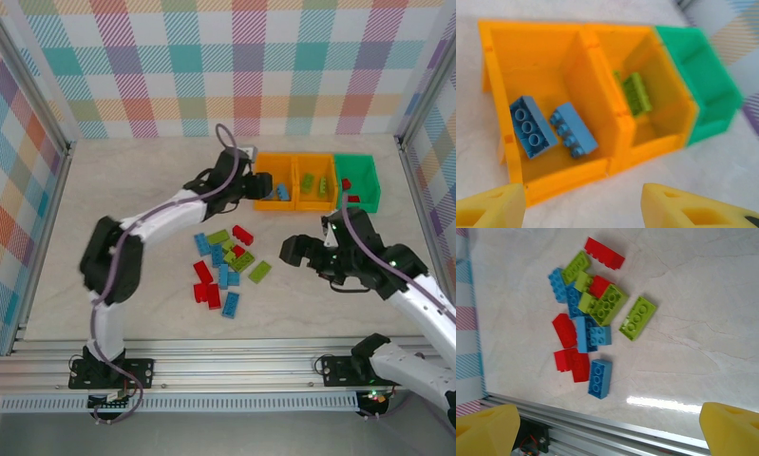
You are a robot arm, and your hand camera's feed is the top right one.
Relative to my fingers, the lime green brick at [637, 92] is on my right.
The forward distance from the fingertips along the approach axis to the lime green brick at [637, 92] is 24.0 cm.
